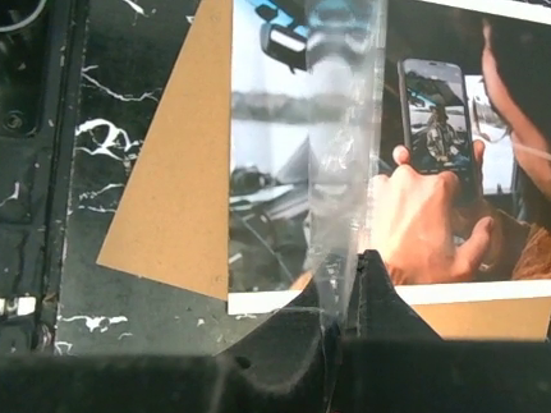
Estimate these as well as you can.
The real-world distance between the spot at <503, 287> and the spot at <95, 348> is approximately 34.9 cm.
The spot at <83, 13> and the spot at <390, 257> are 30.7 cm apart.
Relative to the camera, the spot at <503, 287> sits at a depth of 50.0 cm.
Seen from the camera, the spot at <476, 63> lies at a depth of 51.0 cm.
